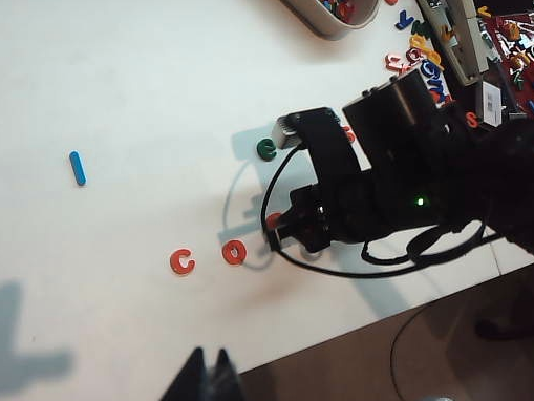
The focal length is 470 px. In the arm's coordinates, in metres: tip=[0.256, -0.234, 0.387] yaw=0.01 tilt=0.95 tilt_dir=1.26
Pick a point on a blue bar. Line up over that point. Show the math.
Blue bar: pixel (75, 159)
Where the gripper would land: (66, 360)
Gap right in the picture ≈ -0.022 m
Gap up in the picture ≈ 0.171 m
Picture right, in the arm's axes = (cos(yaw), sin(yaw)) = (cos(0.01), sin(0.01)) = (1.000, 0.010)
Picture up, in the arm's axes = (-sin(yaw), cos(yaw)) = (-0.010, 1.000)
Move = gap right × picture right + gap up × picture up = -0.022 × (1.000, 0.010) + 0.171 × (-0.010, 1.000) = (-0.024, 0.171) m
New position = tip + move = (0.256, -0.234) + (-0.024, 0.171) = (0.232, -0.063) m
Distance to move = √((-0.024)² + 0.171²) = 0.173 m
Lined up to begin with (within 0.02 m)? 0.173 ≥ 0.02, so no
